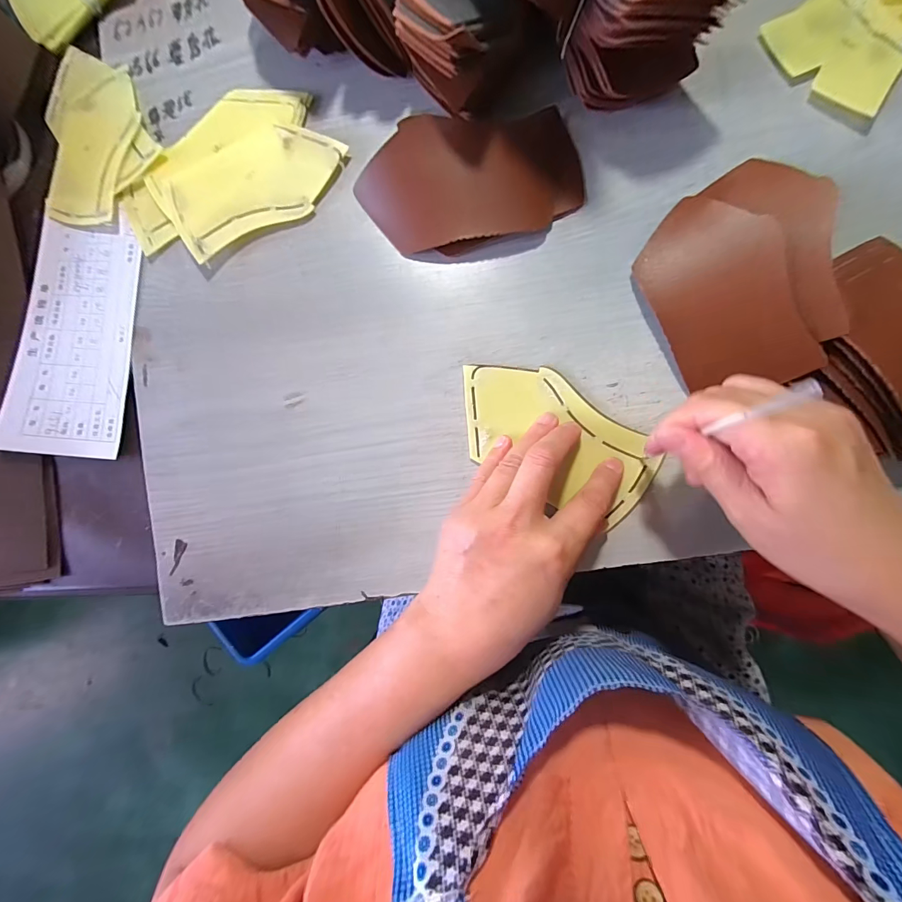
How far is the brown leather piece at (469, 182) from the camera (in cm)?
27.7
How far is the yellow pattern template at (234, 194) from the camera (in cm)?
29.6
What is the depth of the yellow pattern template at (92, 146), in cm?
31.5
